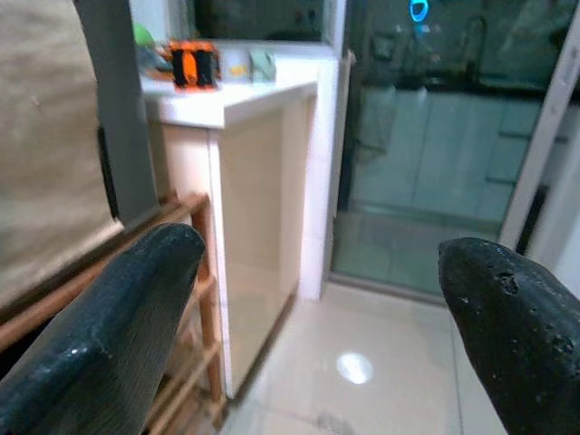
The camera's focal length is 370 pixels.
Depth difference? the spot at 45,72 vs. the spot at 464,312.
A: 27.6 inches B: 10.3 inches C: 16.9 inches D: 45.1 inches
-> B
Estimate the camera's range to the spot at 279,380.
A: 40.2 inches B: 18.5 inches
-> A
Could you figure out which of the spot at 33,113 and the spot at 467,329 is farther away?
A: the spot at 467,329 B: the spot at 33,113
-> B
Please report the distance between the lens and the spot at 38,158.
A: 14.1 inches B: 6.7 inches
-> A
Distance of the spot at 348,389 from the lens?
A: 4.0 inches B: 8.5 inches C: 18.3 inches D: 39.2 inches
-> D
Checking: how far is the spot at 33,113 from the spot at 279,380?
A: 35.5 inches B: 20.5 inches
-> A
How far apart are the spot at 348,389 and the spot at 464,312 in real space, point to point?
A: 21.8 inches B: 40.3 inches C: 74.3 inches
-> B
